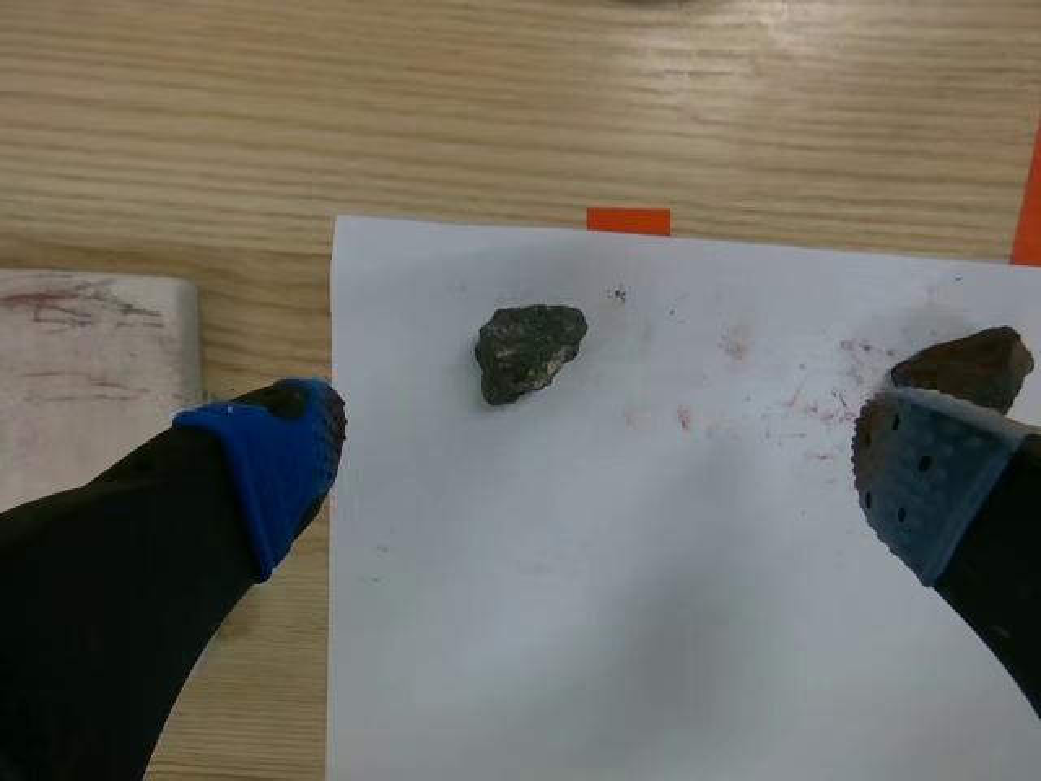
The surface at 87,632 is 4.1 in above the work surface.
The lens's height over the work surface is 6.4 in.
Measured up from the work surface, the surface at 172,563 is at 3.7 in.
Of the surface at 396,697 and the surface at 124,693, the surface at 124,693 is higher.
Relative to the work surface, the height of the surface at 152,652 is 3.8 in.
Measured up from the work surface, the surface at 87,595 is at 4.1 in.
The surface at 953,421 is 3.2 in above the work surface.
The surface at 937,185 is 0.0 in above the work surface.
